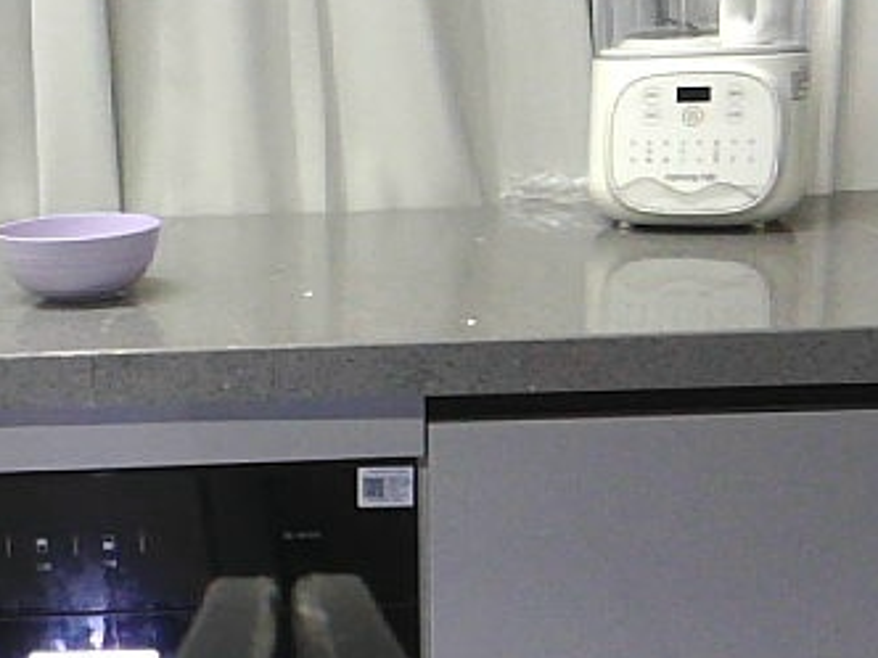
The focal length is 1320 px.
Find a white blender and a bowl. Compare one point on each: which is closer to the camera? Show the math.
White blender: at (699, 77), depth ~ 120.9 cm
Bowl: at (70, 255), depth ~ 99.4 cm
Comparison: 99.4 < 120.9
Answer: bowl
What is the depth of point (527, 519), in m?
0.93
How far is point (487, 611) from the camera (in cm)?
94.9
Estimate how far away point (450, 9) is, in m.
1.47
